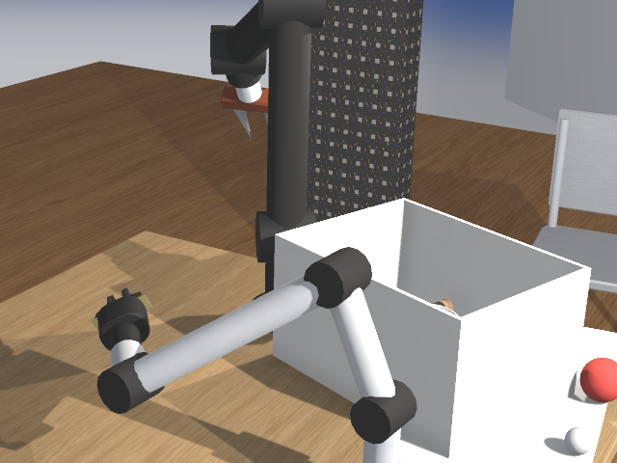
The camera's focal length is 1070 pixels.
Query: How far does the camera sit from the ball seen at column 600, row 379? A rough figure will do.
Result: Approx. 1.7 m.
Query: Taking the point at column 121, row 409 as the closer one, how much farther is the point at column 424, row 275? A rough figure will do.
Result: Approx. 0.5 m.
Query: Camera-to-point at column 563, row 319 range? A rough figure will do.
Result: Approx. 1.6 m.
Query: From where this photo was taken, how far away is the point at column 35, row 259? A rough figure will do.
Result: Approx. 4.3 m.
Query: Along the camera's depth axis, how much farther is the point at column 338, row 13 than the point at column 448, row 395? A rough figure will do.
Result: Approx. 2.5 m.
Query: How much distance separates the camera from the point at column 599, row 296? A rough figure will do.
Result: Approx. 4.1 m.
